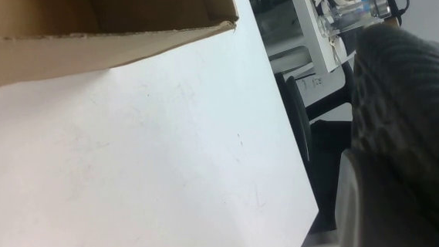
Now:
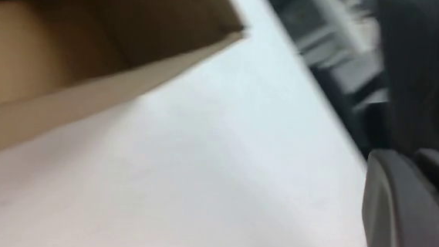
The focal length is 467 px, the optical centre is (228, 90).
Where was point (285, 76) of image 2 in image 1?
[254, 78]
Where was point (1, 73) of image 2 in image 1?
out of view
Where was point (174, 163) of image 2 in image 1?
[133, 142]
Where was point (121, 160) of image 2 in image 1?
[81, 128]
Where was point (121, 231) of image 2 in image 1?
[68, 201]
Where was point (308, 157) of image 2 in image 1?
[262, 162]
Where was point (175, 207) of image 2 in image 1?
[126, 186]
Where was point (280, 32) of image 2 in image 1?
[258, 35]
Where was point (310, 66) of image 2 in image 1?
[277, 74]
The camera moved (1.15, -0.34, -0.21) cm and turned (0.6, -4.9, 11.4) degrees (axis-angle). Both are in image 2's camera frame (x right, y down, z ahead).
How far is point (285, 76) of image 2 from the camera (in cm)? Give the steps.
In image 1: (254, 78)
Lens distortion: small
With the camera's turn undone = (254, 78) rotated by (-0.6, 4.9, -11.4) degrees = (292, 74)
Parallax in x = 292 − 285 = 7 px, too small to triangulate
Depth ≈ 71.1 cm
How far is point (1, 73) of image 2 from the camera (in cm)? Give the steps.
In image 1: out of view, so can't triangulate
Depth ≈ 32.1 cm
